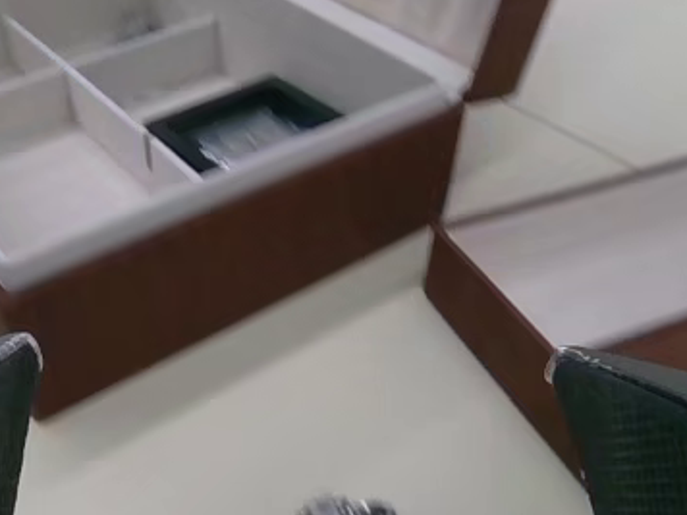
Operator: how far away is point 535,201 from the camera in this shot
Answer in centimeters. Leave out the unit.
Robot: 26.2
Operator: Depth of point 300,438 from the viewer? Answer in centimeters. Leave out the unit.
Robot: 21.7
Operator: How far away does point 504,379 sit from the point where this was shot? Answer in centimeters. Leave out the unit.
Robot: 23.4
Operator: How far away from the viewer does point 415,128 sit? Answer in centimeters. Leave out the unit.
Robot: 25.5
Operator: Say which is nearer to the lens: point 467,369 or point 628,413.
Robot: point 628,413
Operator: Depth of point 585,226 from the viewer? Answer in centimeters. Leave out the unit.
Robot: 27.1
